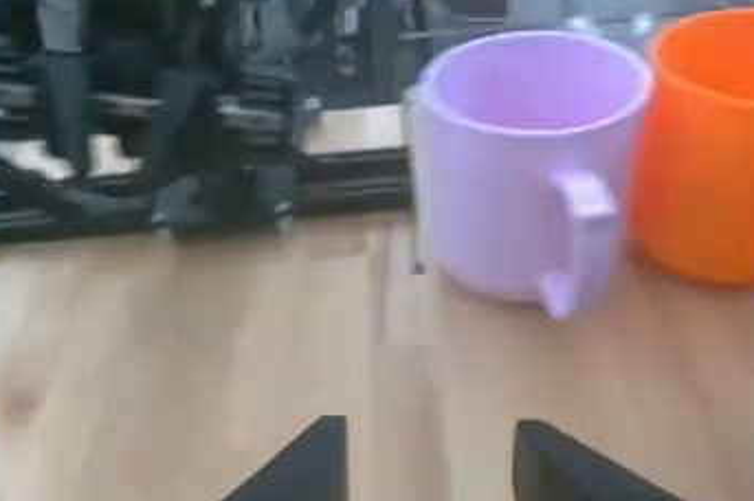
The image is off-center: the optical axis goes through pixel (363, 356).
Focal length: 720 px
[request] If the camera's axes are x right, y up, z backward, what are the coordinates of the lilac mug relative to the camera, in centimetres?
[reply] (7.3, 11.1, -30.9)
